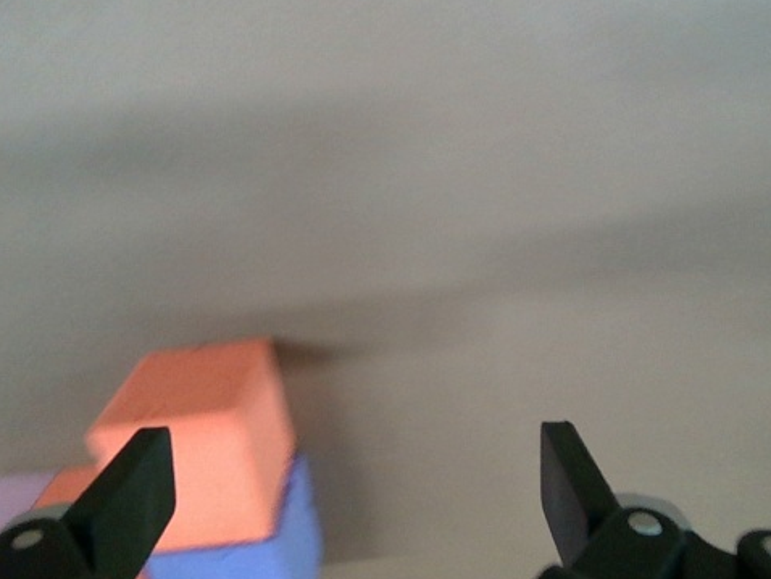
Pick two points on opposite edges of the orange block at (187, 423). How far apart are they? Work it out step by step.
Real span: about 8.6 cm
Edges: (178, 348), (204, 545)
Span in the image = sqrt((204 - 178)^2 + (545 - 348)^2) = 199 px
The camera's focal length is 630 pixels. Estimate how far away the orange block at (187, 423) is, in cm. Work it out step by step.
Depth = focal length * real span / span in the image = 630 * 8.6 / 199 = 27.2 cm
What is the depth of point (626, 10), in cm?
25.1
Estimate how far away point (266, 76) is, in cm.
26.1
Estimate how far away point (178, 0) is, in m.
0.25
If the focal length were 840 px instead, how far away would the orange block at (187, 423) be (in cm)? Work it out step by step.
Depth = focal length * real span / span in the image = 840 * 8.6 / 199 = 36.3 cm
